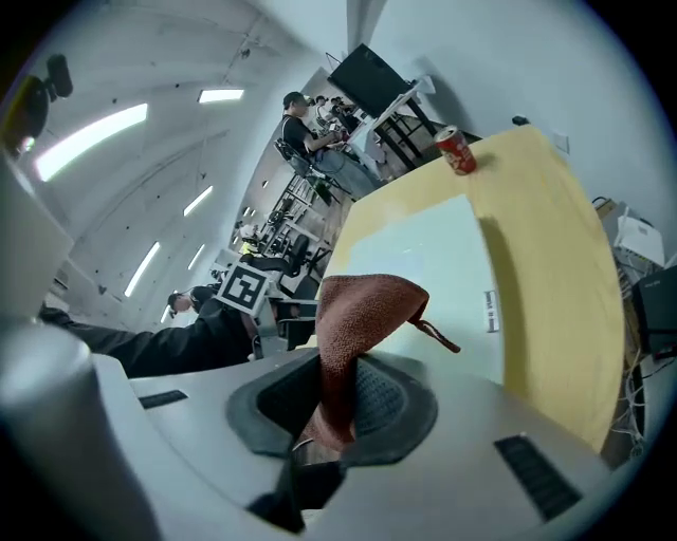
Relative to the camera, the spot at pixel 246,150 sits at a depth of 360.1 cm.
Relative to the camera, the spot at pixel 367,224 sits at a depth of 45.8 cm.
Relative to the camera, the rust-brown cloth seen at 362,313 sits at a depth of 9.8 cm.
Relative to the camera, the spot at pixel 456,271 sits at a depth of 14.8 cm.
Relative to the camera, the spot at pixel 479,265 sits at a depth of 12.9 cm.
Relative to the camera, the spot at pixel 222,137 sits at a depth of 307.0 cm.
